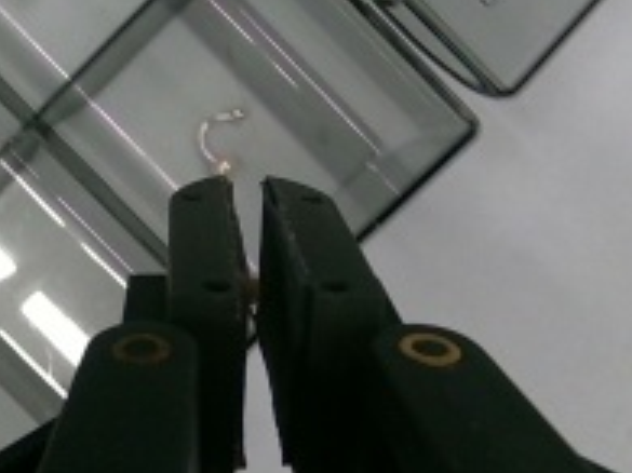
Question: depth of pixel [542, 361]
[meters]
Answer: 0.184 m

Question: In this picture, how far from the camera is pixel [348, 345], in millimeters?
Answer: 76 mm

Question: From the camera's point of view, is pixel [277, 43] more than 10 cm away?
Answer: yes

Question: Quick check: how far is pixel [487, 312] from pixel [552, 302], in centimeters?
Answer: 1.6 cm

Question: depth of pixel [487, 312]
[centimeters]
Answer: 18.1 cm

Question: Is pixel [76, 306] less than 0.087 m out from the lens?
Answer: no

